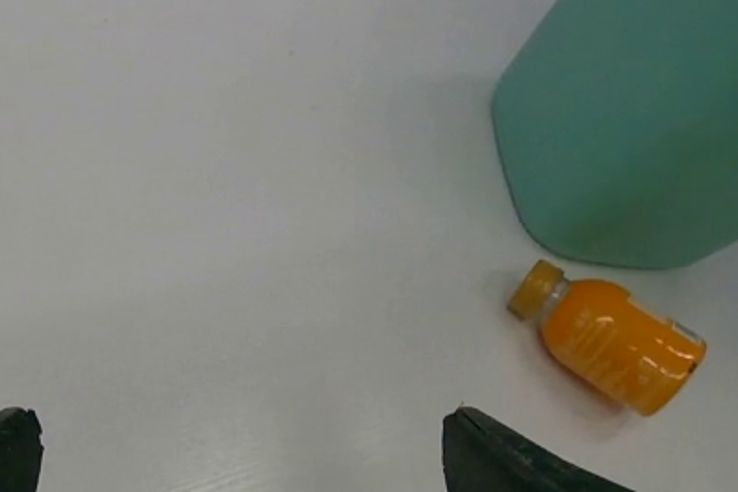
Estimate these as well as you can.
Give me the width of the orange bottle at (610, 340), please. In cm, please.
6.2cm
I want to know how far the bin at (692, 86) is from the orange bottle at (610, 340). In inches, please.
6.1in
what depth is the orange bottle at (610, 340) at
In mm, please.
456mm
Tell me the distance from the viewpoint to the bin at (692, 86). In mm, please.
404mm
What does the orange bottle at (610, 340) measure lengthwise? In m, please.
0.115m
